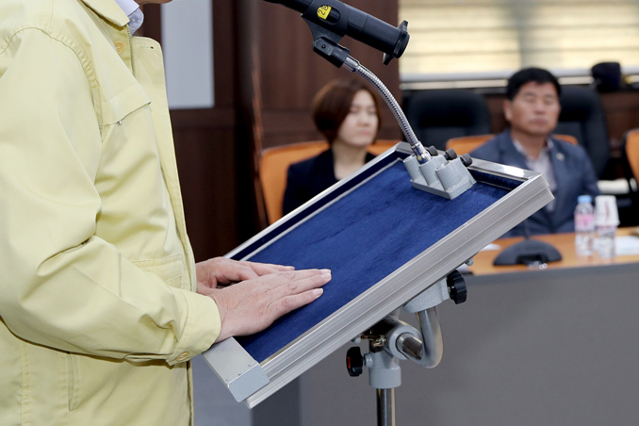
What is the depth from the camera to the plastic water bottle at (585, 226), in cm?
287.3
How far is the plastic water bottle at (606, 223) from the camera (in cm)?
279.7
